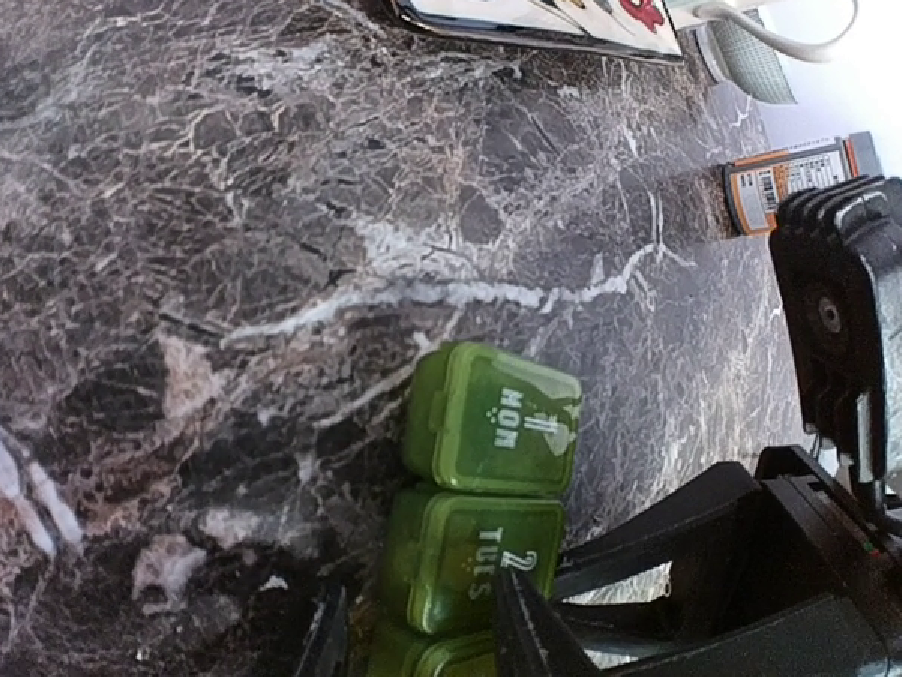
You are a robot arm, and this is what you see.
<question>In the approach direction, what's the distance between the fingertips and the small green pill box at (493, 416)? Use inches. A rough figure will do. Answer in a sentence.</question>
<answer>Counting only the direction the gripper points, the small green pill box at (493, 416) is ahead of the jaw tips by 1in.</answer>
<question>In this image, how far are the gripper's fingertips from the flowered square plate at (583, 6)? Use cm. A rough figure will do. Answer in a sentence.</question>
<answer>The gap from the gripper tips to the flowered square plate at (583, 6) is around 20cm.</answer>
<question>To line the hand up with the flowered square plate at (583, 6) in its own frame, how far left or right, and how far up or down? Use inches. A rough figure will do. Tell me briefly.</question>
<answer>You'd move 3in to the right and 5in up.</answer>
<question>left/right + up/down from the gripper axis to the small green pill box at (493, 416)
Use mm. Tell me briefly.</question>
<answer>The gripper should go 15mm to the right and 28mm up.</answer>
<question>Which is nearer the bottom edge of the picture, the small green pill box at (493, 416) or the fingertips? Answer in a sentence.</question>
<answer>The fingertips are closer to the bottom edge than the small green pill box at (493, 416).</answer>
